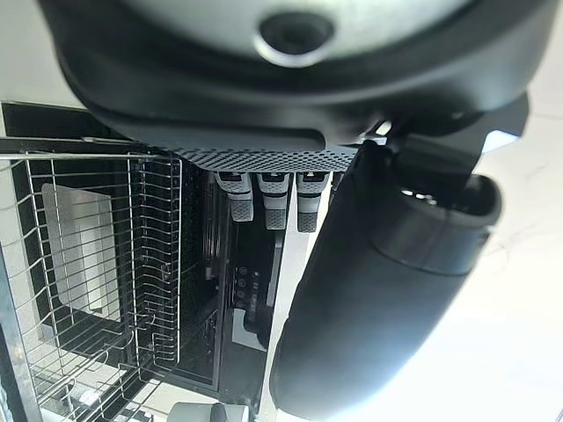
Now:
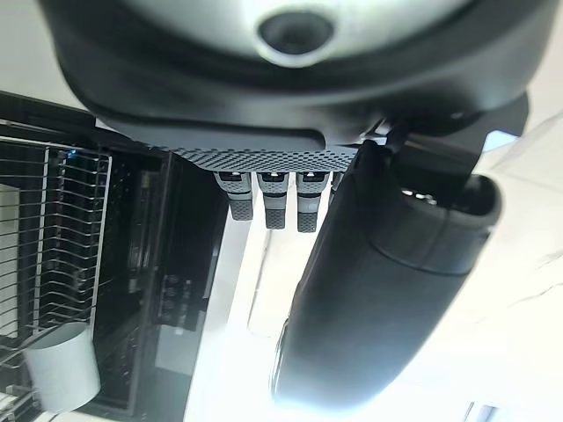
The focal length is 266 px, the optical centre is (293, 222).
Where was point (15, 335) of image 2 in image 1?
[120, 320]
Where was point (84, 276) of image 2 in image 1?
[168, 269]
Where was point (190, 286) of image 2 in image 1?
[258, 277]
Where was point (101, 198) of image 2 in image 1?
[177, 199]
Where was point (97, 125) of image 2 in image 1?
hidden
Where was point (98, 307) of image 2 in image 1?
[182, 294]
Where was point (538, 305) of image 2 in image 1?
out of view
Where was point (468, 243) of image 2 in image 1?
on the gripper
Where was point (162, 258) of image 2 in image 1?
[231, 250]
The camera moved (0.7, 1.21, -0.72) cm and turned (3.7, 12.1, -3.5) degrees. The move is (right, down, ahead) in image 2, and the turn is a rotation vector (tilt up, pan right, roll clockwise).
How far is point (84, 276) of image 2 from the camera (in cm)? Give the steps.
In image 1: (168, 269)
Lens distortion: small
Corrected for the turn = (168, 269) rotated by (-3.7, -12.1, 3.5) degrees = (84, 284)
Shift in y = 284 - 276 = 8 px, too small to triangulate
Depth by eye: about 47.3 cm
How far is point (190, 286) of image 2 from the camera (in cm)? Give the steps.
In image 1: (258, 277)
Lens distortion: small
Corrected for the turn = (258, 277) rotated by (-3.7, -12.1, 3.5) degrees = (193, 295)
Shift in y = 295 - 286 = 9 px, too small to triangulate
Depth by eye: about 46.7 cm
